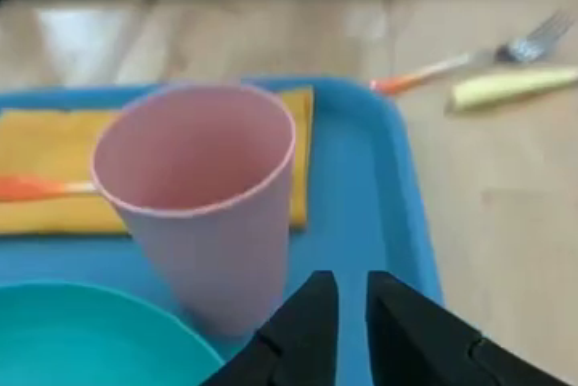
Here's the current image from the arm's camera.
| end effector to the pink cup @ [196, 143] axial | 145 millimetres |
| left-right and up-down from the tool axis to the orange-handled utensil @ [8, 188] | Left by 201 millimetres; down by 54 millimetres |
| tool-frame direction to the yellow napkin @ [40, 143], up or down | Down |
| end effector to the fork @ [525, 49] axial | 364 millimetres |
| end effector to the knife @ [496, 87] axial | 306 millimetres |
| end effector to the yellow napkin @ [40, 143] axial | 265 millimetres |
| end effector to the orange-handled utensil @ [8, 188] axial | 227 millimetres |
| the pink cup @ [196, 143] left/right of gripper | Left |
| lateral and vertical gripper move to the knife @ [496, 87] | Right by 140 millimetres; up by 0 millimetres |
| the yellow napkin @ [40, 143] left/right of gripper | Left |
